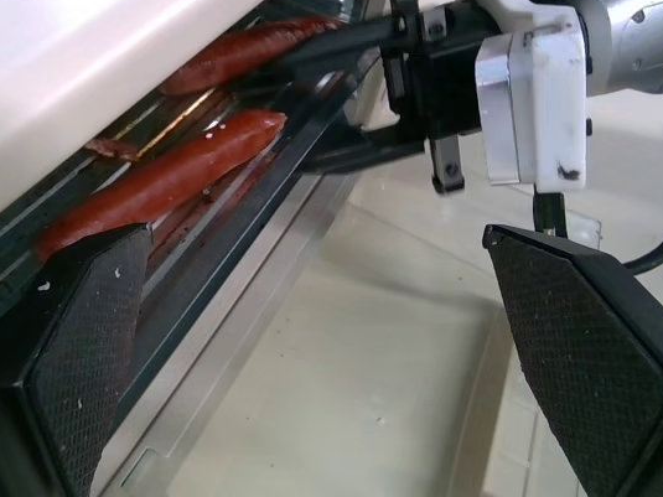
The width of the sausage located at <164, 184> is 0.7 in.
At full length, the sausage located at <164, 184> measures close to 3.9 in.
